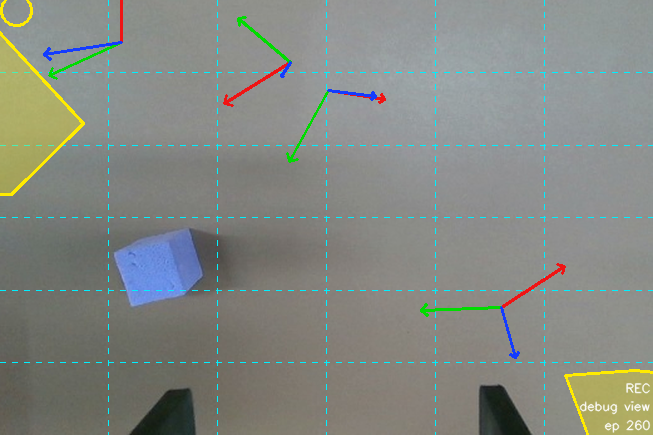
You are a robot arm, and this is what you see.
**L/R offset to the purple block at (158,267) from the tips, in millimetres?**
left: 203 mm

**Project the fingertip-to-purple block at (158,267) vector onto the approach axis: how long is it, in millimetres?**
around 331 mm

